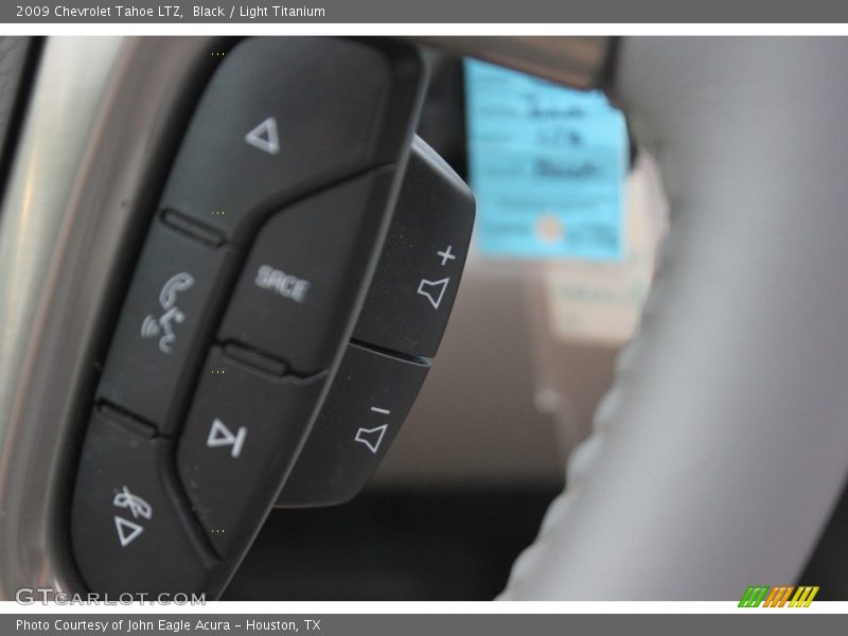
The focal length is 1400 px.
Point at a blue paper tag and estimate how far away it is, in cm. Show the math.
Location: (544, 168)
Opposite edges: (495, 66), (588, 259)
Size in the image = √((588 − 495)² + (259 − 66)²) = 214 px
Actual size ≈ 8.8 cm
Distance from the camera = focal length × actual size ÷ size in the image = 1400 × 8.8 ÷ 214 = 57.6 cm
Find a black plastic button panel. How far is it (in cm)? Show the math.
Location: (240, 308)
Opposite edges: (129, 588), (346, 41)
Size in the image = √((346 − 129)² + (588 − 41)²) = 588 px
Actual size ≈ 6.3 cm
Distance from the camera = focal length × actual size ÷ size in the image = 1400 × 6.3 ÷ 588 = 15.0 cm
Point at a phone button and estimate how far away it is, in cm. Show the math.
Location: (165, 325)
Opposite edges: (138, 417), (191, 236)
Size in the image = √((191 − 138)² + (417 − 236)²) = 189 px
Actual size ≈ 2.0 cm
Distance from the camera = focal length × actual size ÷ size in the image = 1400 × 2.0 ÷ 189 = 14.8 cm
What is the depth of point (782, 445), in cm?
14.0
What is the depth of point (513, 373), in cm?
65.2
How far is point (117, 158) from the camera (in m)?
0.151
